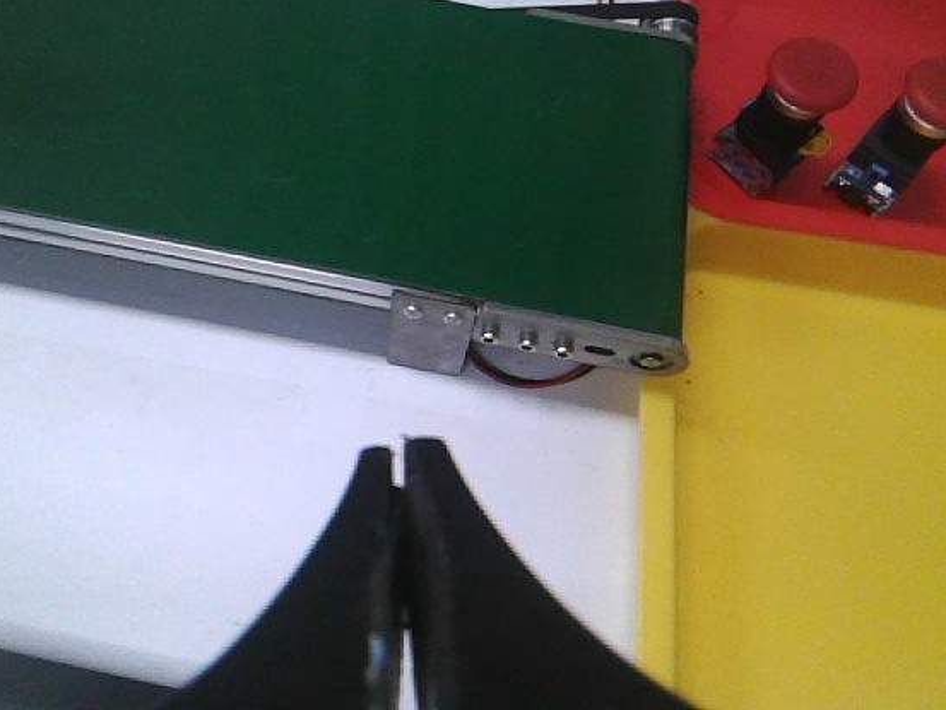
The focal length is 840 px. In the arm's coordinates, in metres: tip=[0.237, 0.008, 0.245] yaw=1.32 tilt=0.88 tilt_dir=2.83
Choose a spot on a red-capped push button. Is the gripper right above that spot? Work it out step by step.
Red-capped push button: at (813, 76)
Going straight down, the gripper lands at: (377, 672)
Offset right in the image ≈ 0.185 m
Offset up in the image ≈ 0.222 m
Image right, in the arm's axes = (cos(yaw), sin(yaw)) = (cos(1.32), sin(1.32)) = (0.248, 0.969)
Image up, in the arm's axes = (-sin(yaw), cos(yaw)) = (-0.969, 0.248)
Move = offset right × image right + offset up × image up = 0.185 × (0.248, 0.969) + 0.222 × (-0.969, 0.248) = (-0.169, 0.234) m
New position = tip + move = (0.237, 0.008) + (-0.169, 0.234) = (0.068, 0.242) m
Distance to move = √((-0.169)² + 0.234²) = 0.289 m
Lined up (within 0.02 m)? 0.289 ≥ 0.02, so no
